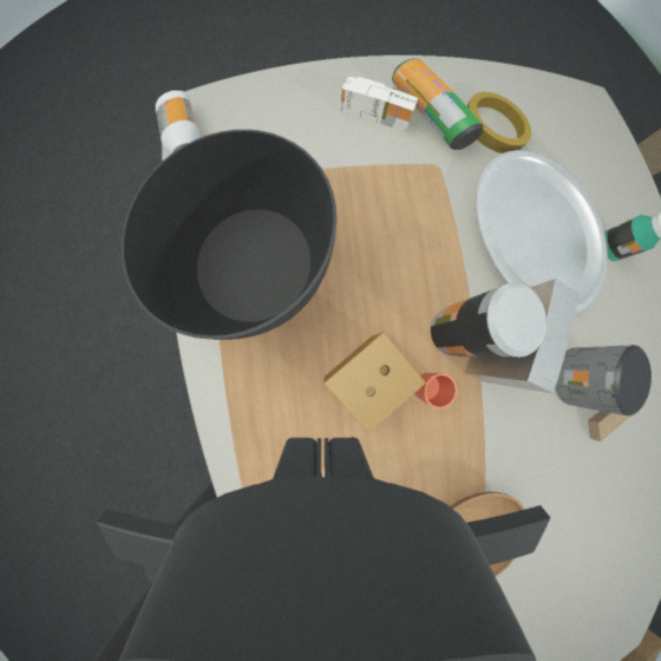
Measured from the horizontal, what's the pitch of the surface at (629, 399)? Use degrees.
0

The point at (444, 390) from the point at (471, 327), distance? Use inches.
4.1

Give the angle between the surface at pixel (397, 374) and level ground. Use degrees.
0

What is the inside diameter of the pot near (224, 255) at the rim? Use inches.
6.4

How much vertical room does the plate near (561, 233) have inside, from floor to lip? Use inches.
0.7

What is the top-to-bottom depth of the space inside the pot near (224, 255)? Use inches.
4.5

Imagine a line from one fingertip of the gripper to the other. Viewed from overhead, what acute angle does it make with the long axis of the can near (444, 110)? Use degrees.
60

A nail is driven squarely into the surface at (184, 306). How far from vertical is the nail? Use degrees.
77

